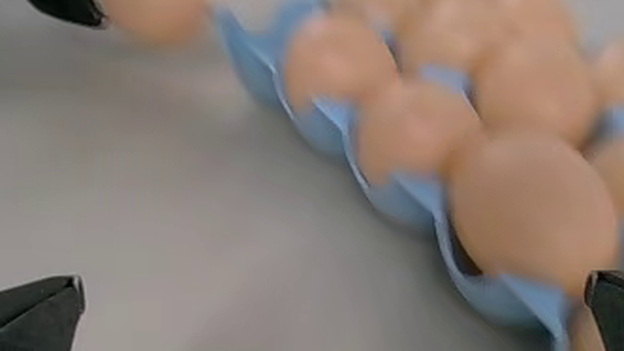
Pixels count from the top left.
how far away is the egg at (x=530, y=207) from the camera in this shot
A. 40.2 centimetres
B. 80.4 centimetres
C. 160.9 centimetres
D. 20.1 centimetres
D. 20.1 centimetres
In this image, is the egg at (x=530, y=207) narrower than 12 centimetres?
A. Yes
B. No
A. Yes
